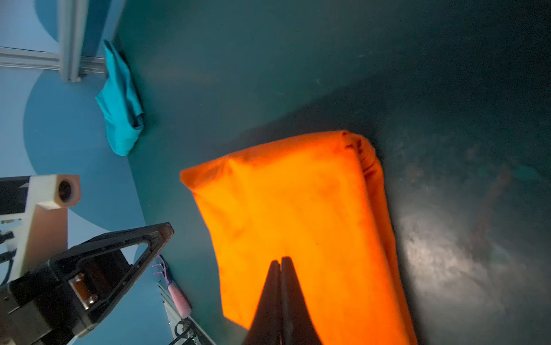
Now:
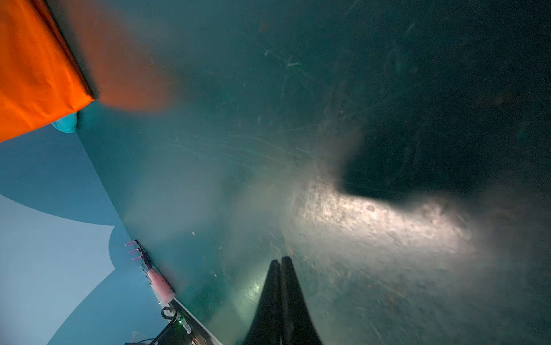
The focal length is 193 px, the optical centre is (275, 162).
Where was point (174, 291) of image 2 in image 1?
[191, 307]
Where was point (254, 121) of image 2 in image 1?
hidden
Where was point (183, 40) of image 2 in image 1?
[248, 115]
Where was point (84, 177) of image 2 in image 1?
[125, 194]
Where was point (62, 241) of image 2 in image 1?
hidden
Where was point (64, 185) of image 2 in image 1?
[109, 200]
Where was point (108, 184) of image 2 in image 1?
[146, 202]
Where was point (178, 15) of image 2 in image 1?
[248, 101]
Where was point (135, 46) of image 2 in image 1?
[210, 110]
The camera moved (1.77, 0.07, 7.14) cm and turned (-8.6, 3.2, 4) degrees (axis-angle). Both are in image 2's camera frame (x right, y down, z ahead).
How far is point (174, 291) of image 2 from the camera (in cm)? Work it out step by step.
In image 1: (191, 307)
Lens distortion: small, but non-square pixels can throw off triangulation
Estimated depth ≈ 47.6 cm
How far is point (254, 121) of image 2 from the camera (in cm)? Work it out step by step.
In image 1: hidden, so can't triangulate
Estimated depth ≈ 12.1 cm
